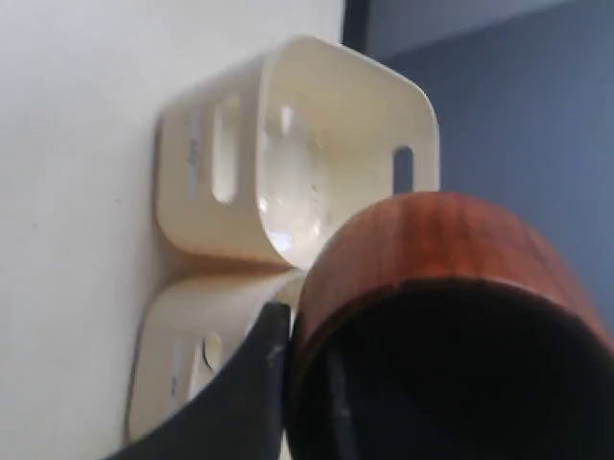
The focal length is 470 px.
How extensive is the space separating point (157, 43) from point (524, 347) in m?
0.381

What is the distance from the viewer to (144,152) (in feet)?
1.287

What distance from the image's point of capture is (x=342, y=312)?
0.088 m

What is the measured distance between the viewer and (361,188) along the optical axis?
539 millimetres

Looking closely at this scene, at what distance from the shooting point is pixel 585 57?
69.9 centimetres

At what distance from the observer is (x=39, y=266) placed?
0.330 m

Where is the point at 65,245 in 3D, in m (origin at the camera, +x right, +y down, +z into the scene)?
(-0.173, 0.025, 0.343)

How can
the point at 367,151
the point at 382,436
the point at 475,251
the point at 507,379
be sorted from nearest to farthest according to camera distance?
1. the point at 382,436
2. the point at 475,251
3. the point at 507,379
4. the point at 367,151

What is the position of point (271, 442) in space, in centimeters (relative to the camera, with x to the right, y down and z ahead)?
(-0.4, 3.0, 6.2)

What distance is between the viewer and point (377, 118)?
0.494 meters

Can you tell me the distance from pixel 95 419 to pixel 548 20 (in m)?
0.813

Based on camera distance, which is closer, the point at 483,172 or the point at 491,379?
the point at 491,379

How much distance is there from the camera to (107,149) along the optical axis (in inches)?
14.55

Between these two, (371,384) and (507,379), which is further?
(507,379)

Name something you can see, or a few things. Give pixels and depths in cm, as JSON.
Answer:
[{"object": "wooden cup", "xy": [441, 327], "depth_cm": 13.5}]

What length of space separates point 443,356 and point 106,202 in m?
0.304

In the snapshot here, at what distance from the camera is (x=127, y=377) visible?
373 mm
